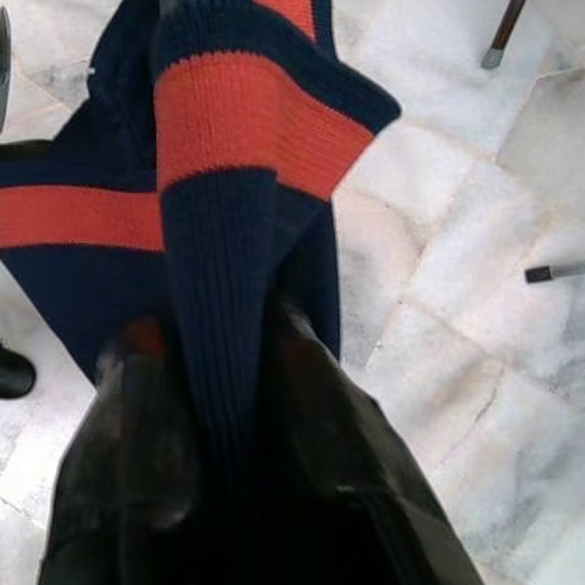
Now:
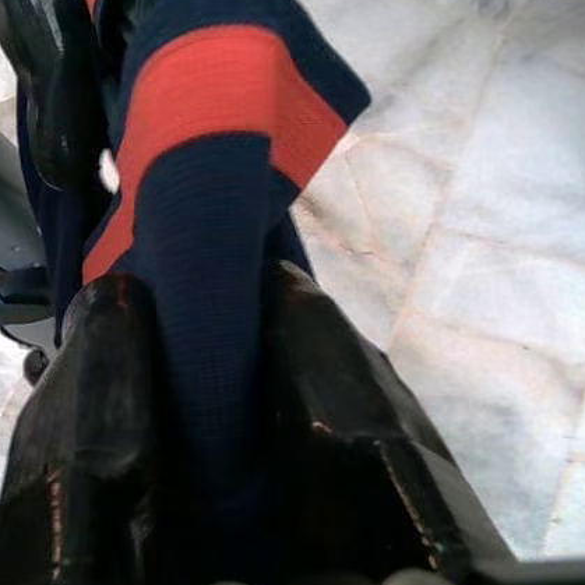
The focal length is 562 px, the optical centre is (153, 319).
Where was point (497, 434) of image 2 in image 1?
[350, 275]
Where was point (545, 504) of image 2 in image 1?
[374, 334]
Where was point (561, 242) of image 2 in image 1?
[438, 115]
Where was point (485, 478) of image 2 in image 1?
hidden
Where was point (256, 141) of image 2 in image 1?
on the gripper
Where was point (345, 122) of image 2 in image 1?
on the gripper
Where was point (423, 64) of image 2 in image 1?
out of view
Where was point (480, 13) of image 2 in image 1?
out of view
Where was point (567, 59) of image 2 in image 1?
out of view
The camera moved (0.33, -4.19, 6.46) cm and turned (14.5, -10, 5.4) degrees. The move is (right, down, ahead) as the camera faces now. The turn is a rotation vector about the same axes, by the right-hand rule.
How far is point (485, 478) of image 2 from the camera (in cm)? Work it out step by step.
Match in image 1: hidden, so can't triangulate
Depth ≈ 71.0 cm
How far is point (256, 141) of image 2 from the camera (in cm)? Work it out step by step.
Match in image 1: it moves with the camera, so can't triangulate
Depth ≈ 6.4 cm
